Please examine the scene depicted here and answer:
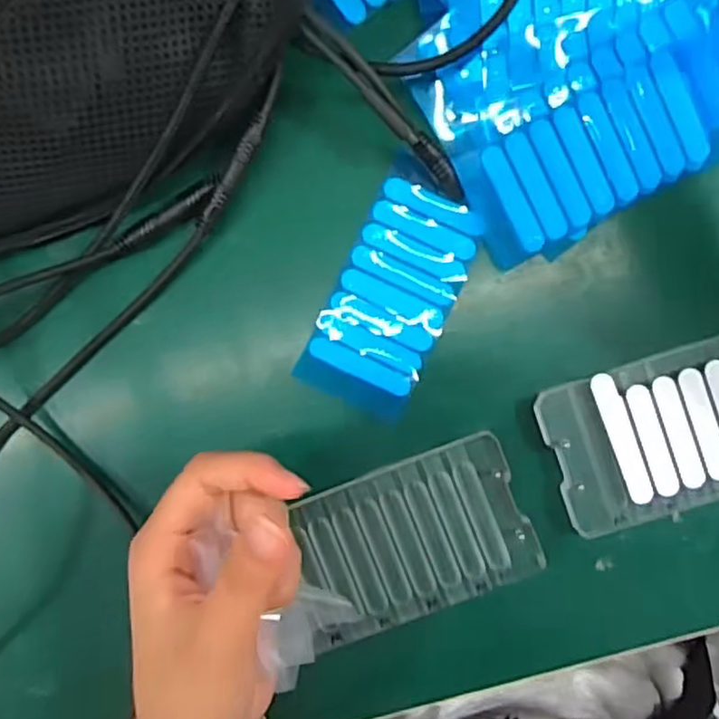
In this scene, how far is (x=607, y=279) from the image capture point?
0.31m

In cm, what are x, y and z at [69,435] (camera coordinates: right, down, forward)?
(-14.3, 3.7, 32.5)

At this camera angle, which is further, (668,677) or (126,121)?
(668,677)

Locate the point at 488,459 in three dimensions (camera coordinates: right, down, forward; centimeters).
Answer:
(6.0, 4.6, 30.6)

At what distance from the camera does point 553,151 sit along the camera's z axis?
0.982 ft

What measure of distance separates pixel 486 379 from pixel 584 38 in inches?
6.27

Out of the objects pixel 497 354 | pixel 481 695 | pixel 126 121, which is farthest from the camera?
pixel 481 695

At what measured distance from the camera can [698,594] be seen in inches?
11.96

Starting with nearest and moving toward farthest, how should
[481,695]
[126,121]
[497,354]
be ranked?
1. [126,121]
2. [497,354]
3. [481,695]

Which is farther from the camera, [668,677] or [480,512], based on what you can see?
[668,677]

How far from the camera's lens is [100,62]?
26.0cm

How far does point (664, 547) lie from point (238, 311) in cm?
23.2

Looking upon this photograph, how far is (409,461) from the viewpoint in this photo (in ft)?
1.00

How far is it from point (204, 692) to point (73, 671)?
0.482 ft

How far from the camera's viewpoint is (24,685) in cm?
33.1

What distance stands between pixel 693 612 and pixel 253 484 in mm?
214

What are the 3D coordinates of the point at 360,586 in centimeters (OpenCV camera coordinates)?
(0.1, 10.6, 30.8)

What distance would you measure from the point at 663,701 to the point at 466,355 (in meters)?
0.26

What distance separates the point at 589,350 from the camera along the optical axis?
30.6 centimetres

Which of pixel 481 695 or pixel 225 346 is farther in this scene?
pixel 481 695

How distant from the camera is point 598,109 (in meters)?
0.29

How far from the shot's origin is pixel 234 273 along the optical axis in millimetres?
326

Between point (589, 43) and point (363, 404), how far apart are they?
0.632 feet
